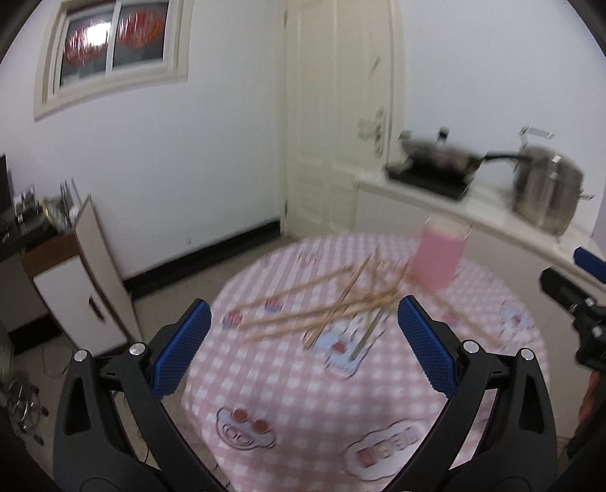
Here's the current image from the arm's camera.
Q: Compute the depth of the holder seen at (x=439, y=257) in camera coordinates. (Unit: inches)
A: 13.0 inches
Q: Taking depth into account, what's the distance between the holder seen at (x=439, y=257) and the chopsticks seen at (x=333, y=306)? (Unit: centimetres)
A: 18.8 centimetres
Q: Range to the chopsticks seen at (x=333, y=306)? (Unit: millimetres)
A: 334 millimetres
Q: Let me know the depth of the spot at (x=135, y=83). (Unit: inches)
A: 34.1 inches
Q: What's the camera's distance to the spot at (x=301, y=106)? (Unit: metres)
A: 1.410 metres
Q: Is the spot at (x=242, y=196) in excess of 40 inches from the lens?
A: yes
